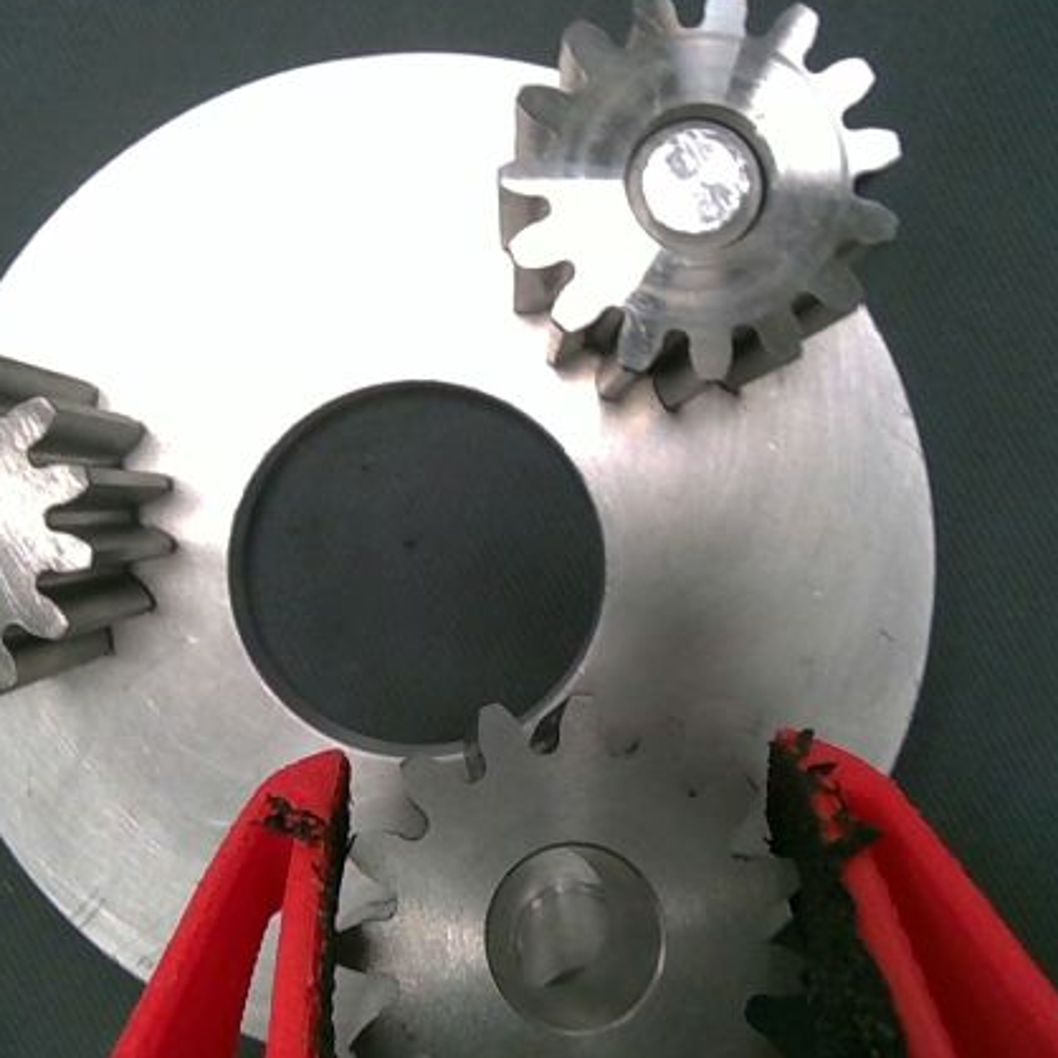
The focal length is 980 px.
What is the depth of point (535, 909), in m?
0.088
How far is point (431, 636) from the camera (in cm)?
13.5
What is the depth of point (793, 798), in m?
0.085
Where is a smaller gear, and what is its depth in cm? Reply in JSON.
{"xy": [565, 942], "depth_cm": 8.7}
